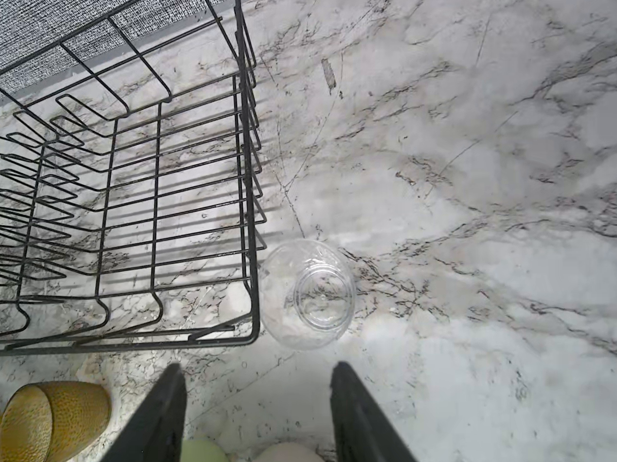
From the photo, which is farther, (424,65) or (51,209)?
(51,209)

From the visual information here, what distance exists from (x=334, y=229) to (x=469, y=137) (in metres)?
0.141

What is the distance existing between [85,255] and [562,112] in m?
0.529

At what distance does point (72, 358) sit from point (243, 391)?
23.2cm

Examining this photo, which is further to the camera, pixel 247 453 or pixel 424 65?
pixel 424 65

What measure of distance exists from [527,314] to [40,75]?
80.6cm

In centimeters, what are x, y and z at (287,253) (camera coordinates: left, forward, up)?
(2.4, 33.1, -2.0)

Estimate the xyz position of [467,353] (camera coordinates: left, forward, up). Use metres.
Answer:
(-0.117, 0.282, -0.085)

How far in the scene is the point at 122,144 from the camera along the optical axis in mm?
424

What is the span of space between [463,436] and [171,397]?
25.9cm

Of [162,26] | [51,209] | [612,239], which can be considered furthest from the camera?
[162,26]

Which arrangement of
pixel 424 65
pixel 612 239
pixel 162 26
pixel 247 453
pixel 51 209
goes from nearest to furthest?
pixel 612 239, pixel 247 453, pixel 424 65, pixel 51 209, pixel 162 26

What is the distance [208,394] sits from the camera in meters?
0.323

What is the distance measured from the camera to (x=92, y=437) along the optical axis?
32.4cm

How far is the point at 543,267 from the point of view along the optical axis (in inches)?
11.07

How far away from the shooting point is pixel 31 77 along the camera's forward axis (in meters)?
0.540

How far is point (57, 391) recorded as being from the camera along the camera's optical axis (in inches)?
11.50

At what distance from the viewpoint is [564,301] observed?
0.901 feet

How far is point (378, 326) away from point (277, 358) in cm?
9.6

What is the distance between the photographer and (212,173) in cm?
37.4

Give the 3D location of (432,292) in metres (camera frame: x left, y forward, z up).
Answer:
(-0.098, 0.295, -0.045)

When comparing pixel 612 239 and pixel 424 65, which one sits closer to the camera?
pixel 612 239

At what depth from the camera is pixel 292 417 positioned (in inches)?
11.87
